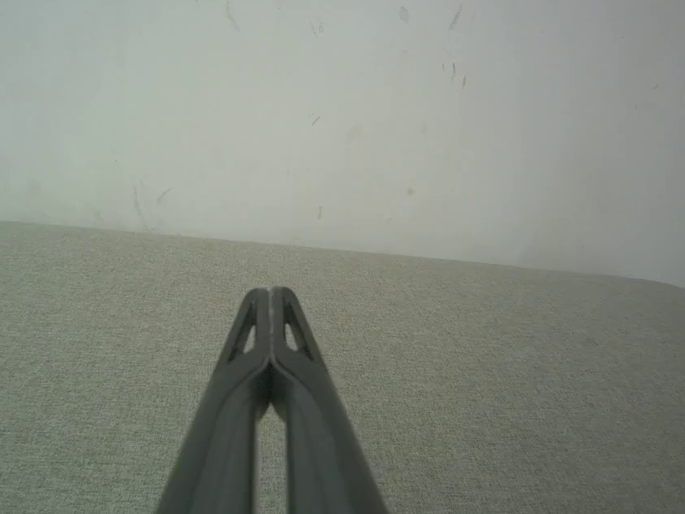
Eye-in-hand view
distance camera to the spot at (562, 352) ... 14in.
camera-to-spot at (33, 220) distance ... 20in.
Distance (the spot at (76, 384), the spot at (585, 498)) ... 12in.
nearest to cam (the spot at (151, 243)|the spot at (678, 219)) ... The spot at (151, 243).
the spot at (523, 459) depth estimate ... 10in.
depth to the spot at (585, 498) ... 10in.
d(the spot at (151, 243), the spot at (562, 352)) ... 16in.
